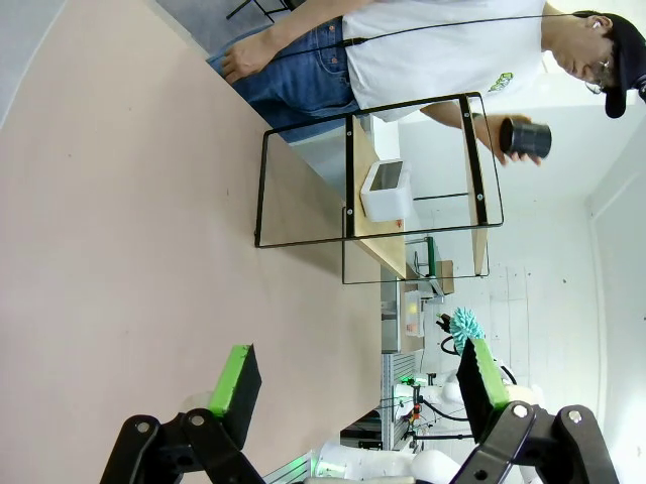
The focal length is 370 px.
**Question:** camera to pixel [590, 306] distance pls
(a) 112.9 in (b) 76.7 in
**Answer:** a

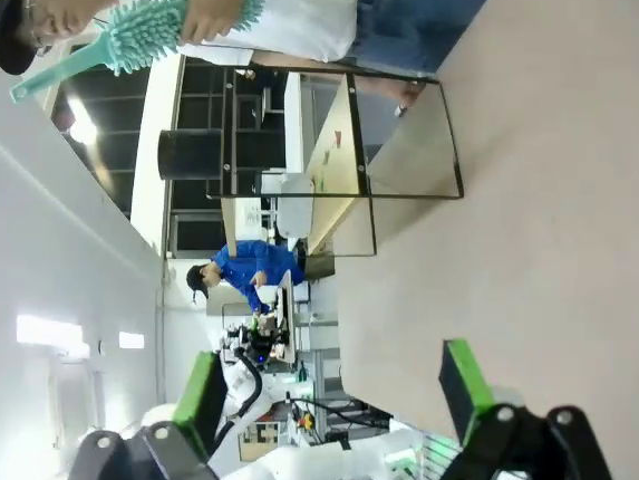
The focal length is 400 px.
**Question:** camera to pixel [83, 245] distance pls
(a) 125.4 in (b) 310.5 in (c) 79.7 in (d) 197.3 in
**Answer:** a

